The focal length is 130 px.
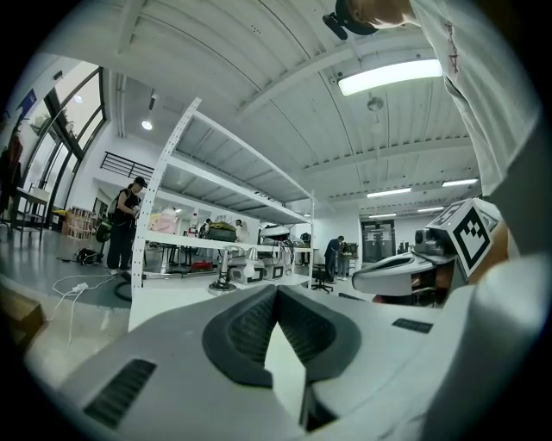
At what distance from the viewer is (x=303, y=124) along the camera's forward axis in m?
1.77

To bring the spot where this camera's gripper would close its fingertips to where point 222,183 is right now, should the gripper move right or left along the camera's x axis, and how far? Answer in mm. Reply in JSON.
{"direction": "left", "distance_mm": 354}

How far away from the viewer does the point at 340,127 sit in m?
1.72

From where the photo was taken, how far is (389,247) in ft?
15.29

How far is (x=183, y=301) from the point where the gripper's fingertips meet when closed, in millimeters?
563

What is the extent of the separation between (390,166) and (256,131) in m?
3.01

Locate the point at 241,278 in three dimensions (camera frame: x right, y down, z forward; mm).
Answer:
(-309, 553, 1110)

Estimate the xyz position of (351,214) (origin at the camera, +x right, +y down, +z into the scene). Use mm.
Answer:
(3041, -139, 4739)

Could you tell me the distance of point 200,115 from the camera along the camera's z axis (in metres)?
0.69

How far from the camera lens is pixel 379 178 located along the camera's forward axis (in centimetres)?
279.5

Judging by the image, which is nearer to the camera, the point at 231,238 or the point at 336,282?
the point at 231,238

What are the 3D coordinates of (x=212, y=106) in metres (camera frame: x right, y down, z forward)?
(-0.826, -1.494, 1.313)

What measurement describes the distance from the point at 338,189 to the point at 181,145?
4.02m

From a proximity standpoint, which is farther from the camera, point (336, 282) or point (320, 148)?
point (336, 282)

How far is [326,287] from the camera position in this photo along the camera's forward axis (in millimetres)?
2746

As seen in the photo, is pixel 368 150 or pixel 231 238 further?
pixel 368 150

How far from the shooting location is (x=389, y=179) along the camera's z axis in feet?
9.17

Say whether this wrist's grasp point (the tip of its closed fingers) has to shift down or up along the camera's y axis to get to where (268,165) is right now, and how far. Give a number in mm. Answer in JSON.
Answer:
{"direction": "up", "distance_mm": 587}

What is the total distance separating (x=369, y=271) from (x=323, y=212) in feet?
18.04

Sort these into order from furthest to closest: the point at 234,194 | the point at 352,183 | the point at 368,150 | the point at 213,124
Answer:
the point at 352,183
the point at 368,150
the point at 234,194
the point at 213,124

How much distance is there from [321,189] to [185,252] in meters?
4.69

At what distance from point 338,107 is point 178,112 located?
3733mm

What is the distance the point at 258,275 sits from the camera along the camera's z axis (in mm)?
1249

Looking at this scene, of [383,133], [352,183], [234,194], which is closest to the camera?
[234,194]

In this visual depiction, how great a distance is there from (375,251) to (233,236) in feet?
20.64

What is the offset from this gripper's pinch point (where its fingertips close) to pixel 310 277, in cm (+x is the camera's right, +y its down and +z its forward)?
(51.6, 81.4, 165.2)

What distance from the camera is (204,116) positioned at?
712mm
